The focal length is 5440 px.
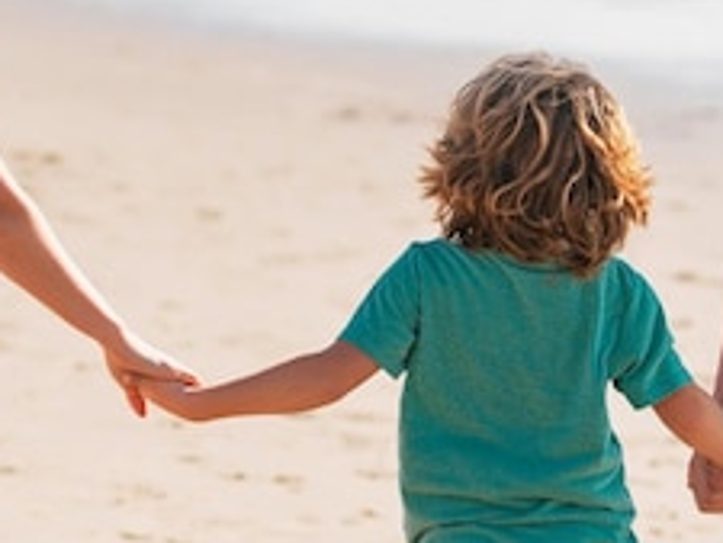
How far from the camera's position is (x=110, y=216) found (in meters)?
17.8

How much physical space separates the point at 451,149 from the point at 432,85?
49.0ft

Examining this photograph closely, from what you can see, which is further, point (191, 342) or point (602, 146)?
point (191, 342)

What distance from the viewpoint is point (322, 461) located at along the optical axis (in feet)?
42.7

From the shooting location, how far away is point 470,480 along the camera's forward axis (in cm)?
695

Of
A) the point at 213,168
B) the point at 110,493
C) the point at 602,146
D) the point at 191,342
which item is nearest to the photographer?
the point at 602,146

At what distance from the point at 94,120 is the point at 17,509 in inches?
340

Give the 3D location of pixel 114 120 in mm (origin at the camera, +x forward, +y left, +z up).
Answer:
(20697, 942, 575)

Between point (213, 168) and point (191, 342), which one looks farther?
point (213, 168)

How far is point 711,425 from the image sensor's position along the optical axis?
7072 millimetres

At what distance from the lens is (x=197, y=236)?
56.8 feet

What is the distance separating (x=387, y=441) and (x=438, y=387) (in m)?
6.37

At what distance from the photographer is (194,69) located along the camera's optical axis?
73.9ft

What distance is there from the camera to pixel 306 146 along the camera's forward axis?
1983 cm

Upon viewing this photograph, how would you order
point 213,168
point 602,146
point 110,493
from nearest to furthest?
1. point 602,146
2. point 110,493
3. point 213,168

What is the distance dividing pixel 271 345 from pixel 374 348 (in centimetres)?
803

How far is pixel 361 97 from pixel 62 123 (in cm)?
138

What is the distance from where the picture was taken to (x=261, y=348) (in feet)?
49.0

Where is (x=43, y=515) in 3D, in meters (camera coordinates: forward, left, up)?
(12.09, 0.71, -0.54)

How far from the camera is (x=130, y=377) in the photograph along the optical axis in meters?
7.83

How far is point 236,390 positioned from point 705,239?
10.00m

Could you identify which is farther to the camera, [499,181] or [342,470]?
[342,470]

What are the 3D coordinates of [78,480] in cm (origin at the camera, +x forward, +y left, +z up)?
(1263, 66, -48)
